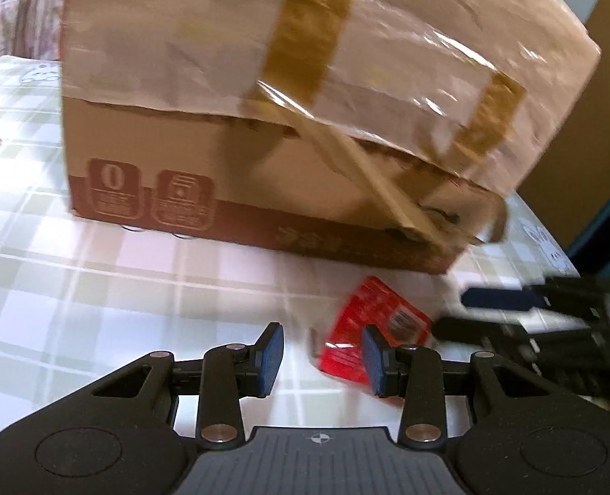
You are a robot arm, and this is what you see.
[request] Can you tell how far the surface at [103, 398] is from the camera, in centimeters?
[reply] 6.5cm
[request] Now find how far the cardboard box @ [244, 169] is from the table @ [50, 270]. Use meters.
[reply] 0.151m
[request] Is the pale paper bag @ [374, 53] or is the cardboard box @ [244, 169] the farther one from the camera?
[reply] the cardboard box
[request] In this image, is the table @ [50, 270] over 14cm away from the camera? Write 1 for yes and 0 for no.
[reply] 1
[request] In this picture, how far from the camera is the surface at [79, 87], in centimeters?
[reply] 15.8cm
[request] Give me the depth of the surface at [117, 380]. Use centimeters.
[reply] 7.7cm
